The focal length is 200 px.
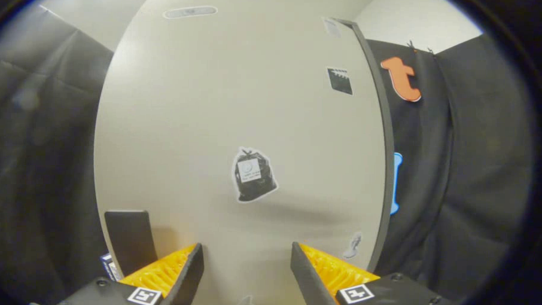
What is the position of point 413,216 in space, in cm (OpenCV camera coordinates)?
(67.2, 31.4, 67.9)

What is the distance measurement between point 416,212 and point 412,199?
82mm

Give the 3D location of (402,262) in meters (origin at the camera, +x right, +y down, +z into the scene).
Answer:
(0.699, 0.611, 0.670)

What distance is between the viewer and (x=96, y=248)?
18.58 inches

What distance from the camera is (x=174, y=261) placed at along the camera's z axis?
10.5 cm

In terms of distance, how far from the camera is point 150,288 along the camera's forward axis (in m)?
0.065

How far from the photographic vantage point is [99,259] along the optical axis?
0.454 metres

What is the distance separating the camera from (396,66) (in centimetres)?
71.7

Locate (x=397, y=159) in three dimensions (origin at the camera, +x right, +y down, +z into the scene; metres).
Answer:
(0.537, 0.023, 0.705)

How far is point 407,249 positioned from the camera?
673mm

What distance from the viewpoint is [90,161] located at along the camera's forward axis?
55.1cm

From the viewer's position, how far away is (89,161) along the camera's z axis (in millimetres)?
546

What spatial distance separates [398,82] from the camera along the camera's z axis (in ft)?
2.347
